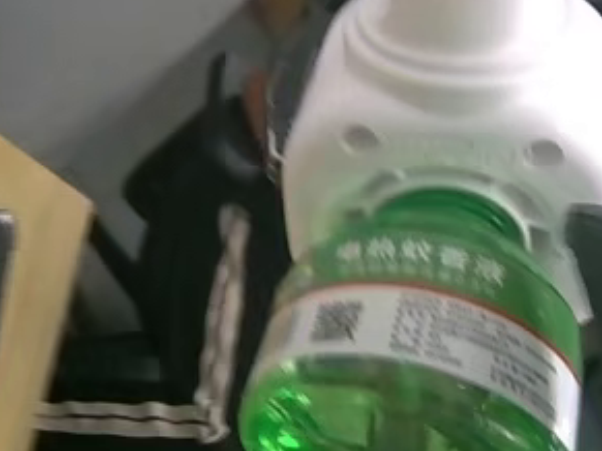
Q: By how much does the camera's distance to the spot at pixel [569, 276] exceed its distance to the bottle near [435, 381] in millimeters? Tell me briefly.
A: 30 millimetres.
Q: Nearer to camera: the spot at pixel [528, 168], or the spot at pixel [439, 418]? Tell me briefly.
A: Should be the spot at pixel [439, 418].
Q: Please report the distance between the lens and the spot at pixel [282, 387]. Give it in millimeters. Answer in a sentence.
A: It's 105 millimetres away.
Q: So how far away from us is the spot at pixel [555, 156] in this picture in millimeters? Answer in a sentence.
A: That's 122 millimetres.
